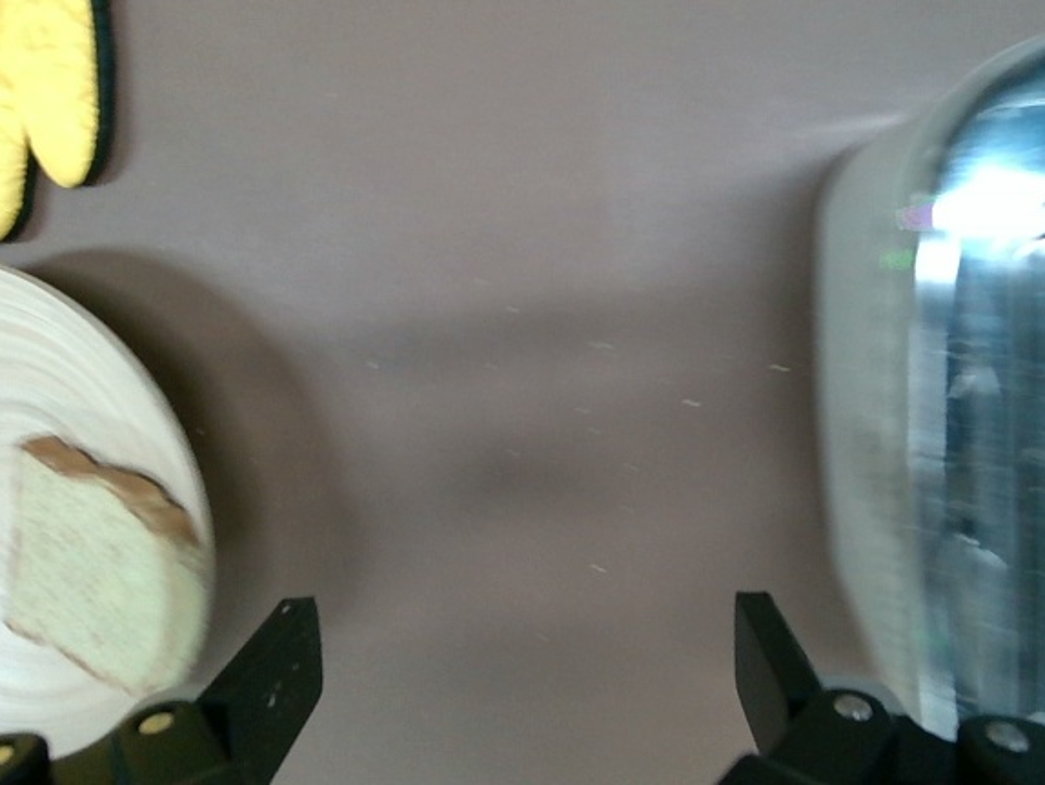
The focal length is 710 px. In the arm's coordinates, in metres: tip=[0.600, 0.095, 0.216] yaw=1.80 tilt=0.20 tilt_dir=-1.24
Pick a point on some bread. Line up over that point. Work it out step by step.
Bread: pixel (110, 558)
Where the gripper would land: (629, 408)
Error right in the picture ≈ -0.296 m
Error up in the picture ≈ -0.090 m
Picture right, in the arm's axes = (cos(yaw), sin(yaw)) = (cos(1.80), sin(1.80)) = (-0.227, 0.974)
Picture up, in the arm's axes = (-sin(yaw), cos(yaw)) = (-0.974, -0.227)
Move = error right × picture right + error up × picture up = -0.296 × (-0.227, 0.974) + (-0.090) × (-0.974, -0.227) = (0.155, -0.268) m
Target = tip + move = (0.600, 0.095) + (0.155, -0.268) = (0.755, -0.173) m
Distance to move = √(0.155² + (-0.268)²) = 0.310 m
Already lined up (within 0.02 m)? 0.310 ≥ 0.02, so no
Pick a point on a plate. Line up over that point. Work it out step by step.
Plate: pixel (66, 379)
Where the gripper would land: (629, 408)
Error right in the picture ≈ -0.328 m
Error up in the picture ≈ 0.012 m
Picture right, in the arm's axes = (cos(yaw), sin(yaw)) = (cos(1.80), sin(1.80)) = (-0.227, 0.974)
Picture up, in the arm's axes = (-sin(yaw), cos(yaw)) = (-0.974, -0.227)
Move = error right × picture right + error up × picture up = -0.328 × (-0.227, 0.974) + 0.012 × (-0.974, -0.227) = (0.063, -0.322) m
Target = tip + move = (0.600, 0.095) + (0.063, -0.322) = (0.663, -0.227) m
Distance to move = √(0.063² + (-0.322)²) = 0.328 m
Already lined up (within 0.02 m)? 0.328 ≥ 0.02, so no
